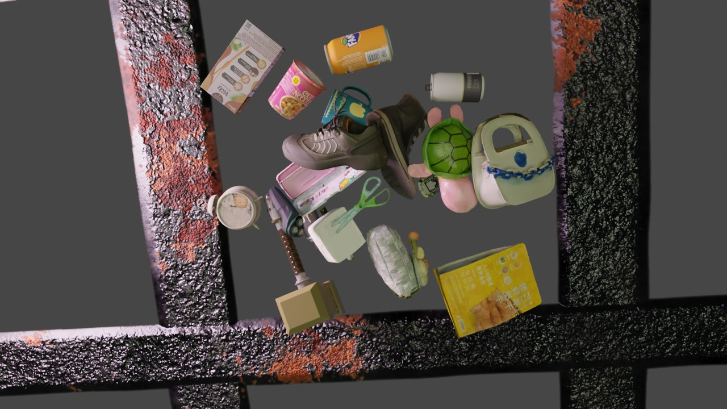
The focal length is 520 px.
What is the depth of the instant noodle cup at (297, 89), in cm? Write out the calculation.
Edges: (313, 71), (276, 112)
Real size across the view ≈ 12.3 cm
Apparent size = √((313 - 276)² + (112 - 71)²) = 55 px
Depth = focal length × real size / apparent size = 520 × 12.3 / 55 = 116.3 cm
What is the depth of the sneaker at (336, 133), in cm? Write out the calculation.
Edges: (282, 145), (385, 146)
Real size across the view ≈ 22.0 cm
Apparent size = √((385 - 282)² + (146 - 145)²) = 103 px
Depth = focal length × real size / apparent size = 520 × 22.0 / 103 = 111.1 cm
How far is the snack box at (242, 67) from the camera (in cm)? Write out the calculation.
Edges: (266, 34), (218, 101)
Real size across the view ≈ 19.0 cm
Apparent size = √((266 - 218)² + (101 - 34)²) = 82 px
Depth = focal length × real size / apparent size = 520 × 19.0 / 82 = 120.5 cm
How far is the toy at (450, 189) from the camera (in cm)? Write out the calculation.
Edges: (436, 107), (454, 212)
Real size across the view ≈ 23.4 cm
Apparent size = √((454 - 436)² + (212 - 107)²) = 107 px
Depth = focal length × real size / apparent size = 520 × 23.4 / 107 = 113.7 cm
